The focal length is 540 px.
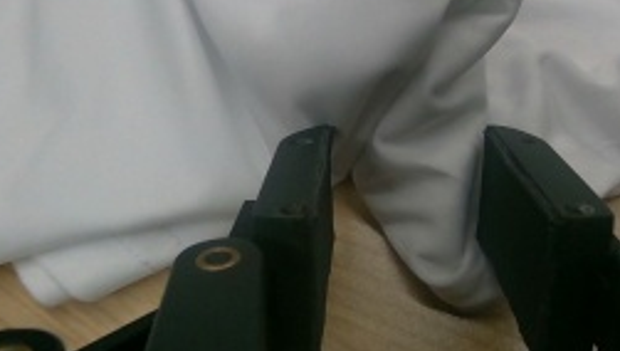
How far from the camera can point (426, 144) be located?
92 mm

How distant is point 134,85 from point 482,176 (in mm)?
69

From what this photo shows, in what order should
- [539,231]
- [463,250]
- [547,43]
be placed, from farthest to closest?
[547,43] > [463,250] > [539,231]

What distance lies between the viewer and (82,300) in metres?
0.098

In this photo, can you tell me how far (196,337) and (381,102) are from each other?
5.1cm

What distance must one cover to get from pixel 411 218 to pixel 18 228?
2.72 inches

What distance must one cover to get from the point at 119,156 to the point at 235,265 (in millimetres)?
47

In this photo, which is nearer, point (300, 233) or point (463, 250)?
point (300, 233)

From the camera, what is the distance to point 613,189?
10.1cm

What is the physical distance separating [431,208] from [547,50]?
0.045 metres

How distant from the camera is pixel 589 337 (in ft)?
0.219

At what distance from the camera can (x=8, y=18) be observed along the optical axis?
0.132 meters

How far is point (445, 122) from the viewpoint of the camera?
0.300 ft

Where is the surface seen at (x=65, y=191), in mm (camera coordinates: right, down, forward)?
(-44, 3, 102)

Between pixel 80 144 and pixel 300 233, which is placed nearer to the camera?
pixel 300 233

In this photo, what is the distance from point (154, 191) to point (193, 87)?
2.1 centimetres

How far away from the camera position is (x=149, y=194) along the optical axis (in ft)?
0.325

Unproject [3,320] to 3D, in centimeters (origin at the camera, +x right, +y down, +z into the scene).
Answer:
(-6.4, 3.0, 12.1)

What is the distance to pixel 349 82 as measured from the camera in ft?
0.289

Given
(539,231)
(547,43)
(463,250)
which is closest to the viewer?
(539,231)

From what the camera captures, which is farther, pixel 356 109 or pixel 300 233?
pixel 356 109

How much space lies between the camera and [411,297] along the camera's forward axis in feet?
0.353

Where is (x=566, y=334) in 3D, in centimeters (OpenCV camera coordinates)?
(3.3, 2.0, 6.7)
